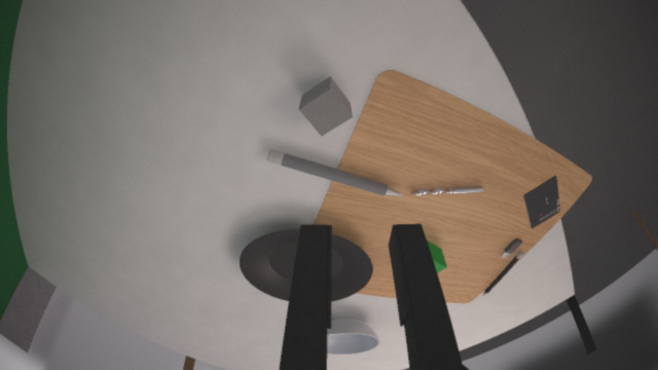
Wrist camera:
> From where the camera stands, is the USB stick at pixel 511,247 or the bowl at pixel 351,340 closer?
Going with the USB stick.
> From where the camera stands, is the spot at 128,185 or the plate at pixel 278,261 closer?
Going with the spot at 128,185.
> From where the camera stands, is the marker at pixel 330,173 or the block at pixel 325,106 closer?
Going with the block.
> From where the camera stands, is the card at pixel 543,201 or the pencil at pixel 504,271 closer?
Going with the card.
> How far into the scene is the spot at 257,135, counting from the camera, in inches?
Its depth is about 10.2 inches.
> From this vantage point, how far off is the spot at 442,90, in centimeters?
Around 22.7 centimeters.
